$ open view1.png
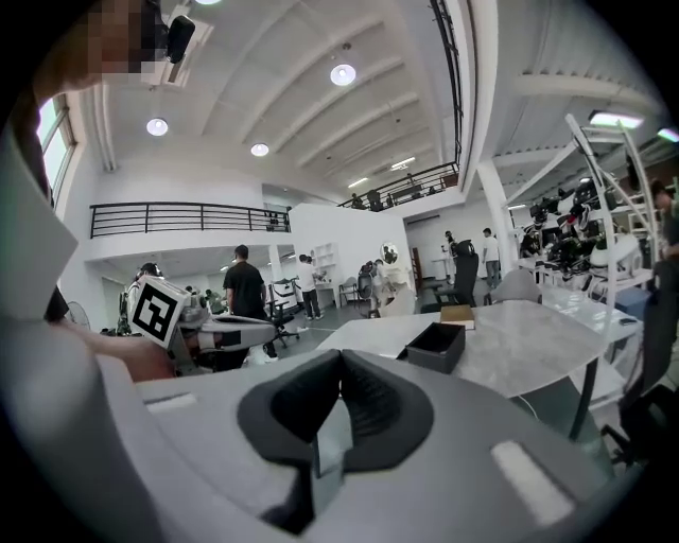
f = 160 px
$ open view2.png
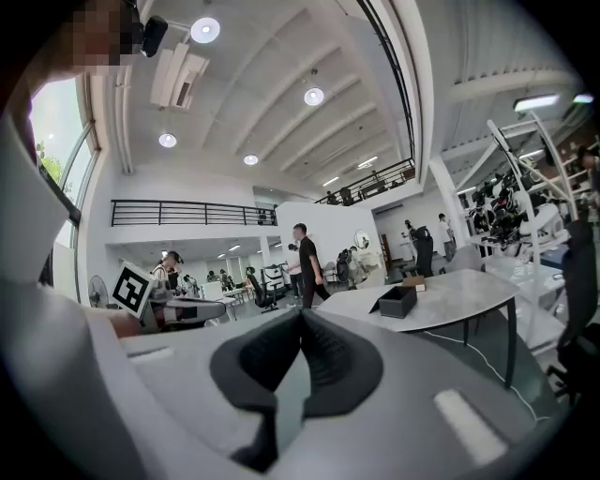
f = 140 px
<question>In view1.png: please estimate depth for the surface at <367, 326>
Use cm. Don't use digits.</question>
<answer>Ninety-four centimetres.</answer>
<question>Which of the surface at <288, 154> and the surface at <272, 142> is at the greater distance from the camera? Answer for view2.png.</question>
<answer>The surface at <288, 154>.</answer>
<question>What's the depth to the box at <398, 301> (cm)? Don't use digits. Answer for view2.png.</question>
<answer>Fifty-five centimetres.</answer>
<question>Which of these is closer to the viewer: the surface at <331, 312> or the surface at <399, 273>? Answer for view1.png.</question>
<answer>The surface at <399, 273>.</answer>
